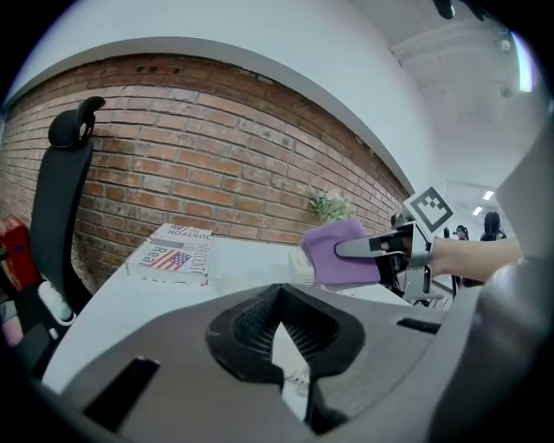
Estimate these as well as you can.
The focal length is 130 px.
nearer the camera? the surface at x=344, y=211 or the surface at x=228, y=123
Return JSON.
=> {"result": "surface at x=228, y=123"}
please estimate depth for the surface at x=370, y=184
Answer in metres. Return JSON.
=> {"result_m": 0.789}
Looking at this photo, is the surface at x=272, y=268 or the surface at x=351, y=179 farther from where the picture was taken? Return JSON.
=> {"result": "surface at x=351, y=179"}
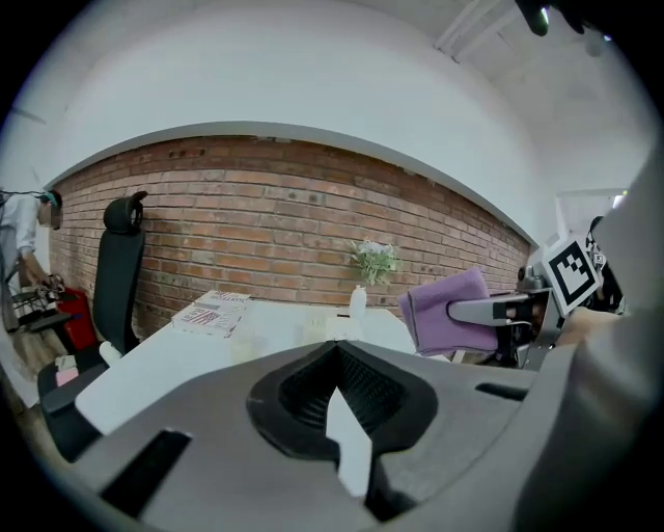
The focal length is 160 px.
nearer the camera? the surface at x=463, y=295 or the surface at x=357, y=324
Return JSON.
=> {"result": "surface at x=463, y=295"}
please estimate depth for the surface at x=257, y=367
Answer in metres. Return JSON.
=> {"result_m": 0.070}
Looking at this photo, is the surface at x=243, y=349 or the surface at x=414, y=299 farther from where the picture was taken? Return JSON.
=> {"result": "surface at x=243, y=349"}
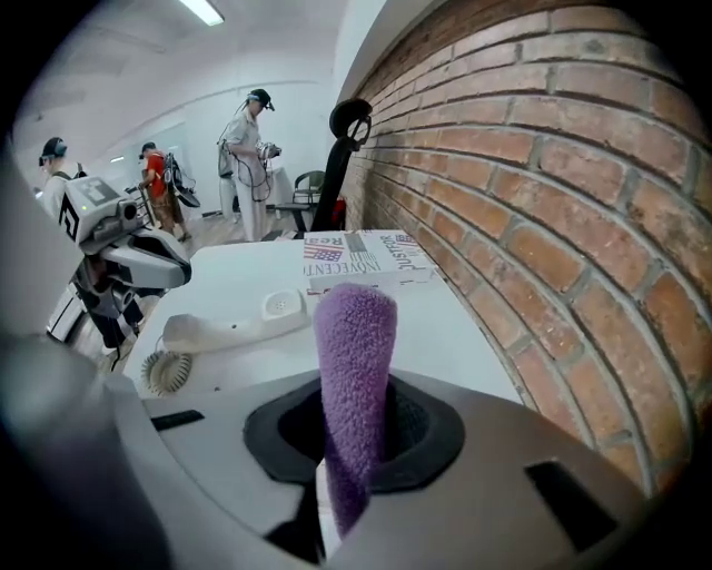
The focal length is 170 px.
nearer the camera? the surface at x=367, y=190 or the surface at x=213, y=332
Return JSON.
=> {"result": "surface at x=213, y=332"}
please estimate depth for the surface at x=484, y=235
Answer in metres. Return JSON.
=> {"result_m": 0.234}
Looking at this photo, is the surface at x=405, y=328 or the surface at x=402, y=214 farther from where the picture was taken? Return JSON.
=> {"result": "surface at x=402, y=214"}
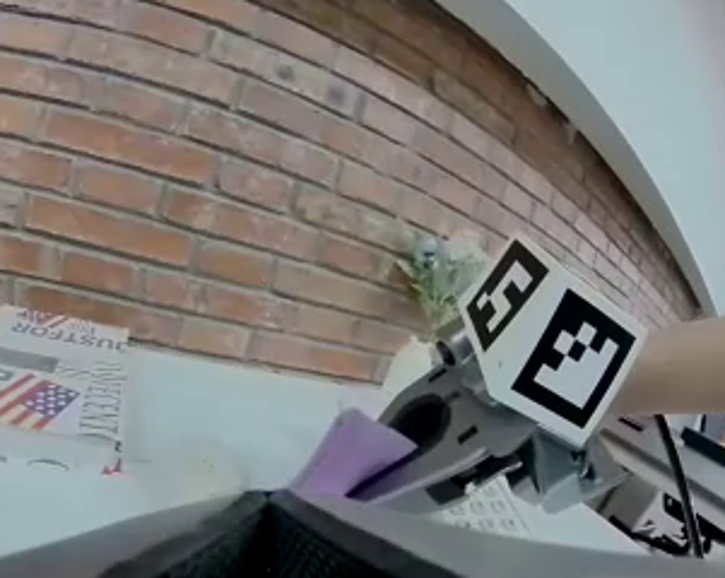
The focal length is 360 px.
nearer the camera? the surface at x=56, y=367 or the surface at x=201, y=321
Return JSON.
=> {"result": "surface at x=56, y=367"}
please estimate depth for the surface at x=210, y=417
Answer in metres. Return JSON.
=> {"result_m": 0.357}
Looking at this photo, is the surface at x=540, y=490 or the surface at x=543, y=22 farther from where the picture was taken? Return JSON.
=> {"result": "surface at x=543, y=22"}
